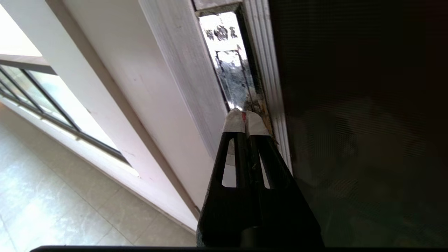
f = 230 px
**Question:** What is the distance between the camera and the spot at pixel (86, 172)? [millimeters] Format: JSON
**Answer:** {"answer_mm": 2406}

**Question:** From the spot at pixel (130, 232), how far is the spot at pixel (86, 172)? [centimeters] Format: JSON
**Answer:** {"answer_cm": 104.2}

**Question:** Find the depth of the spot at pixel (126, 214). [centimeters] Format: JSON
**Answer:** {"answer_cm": 187.6}

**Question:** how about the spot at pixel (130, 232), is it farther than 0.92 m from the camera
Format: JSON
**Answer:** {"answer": true}

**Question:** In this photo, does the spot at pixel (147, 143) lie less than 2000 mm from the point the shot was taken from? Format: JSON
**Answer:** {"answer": true}

